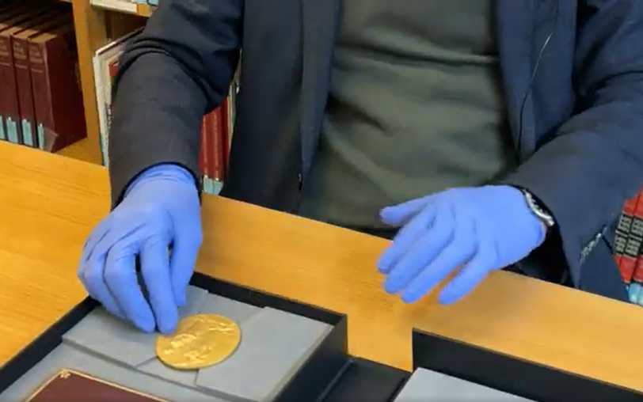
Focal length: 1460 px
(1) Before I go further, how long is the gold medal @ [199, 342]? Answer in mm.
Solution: Around 73 mm, longest side.
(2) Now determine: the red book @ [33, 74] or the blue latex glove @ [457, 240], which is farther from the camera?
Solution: The red book, by depth.
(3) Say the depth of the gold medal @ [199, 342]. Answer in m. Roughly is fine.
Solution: It's about 1.21 m away.
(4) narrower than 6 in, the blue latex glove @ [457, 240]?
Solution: Yes
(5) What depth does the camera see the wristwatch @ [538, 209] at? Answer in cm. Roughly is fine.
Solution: Looks like 137 cm.
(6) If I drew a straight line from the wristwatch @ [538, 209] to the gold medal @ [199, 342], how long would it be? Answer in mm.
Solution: Looks like 361 mm.
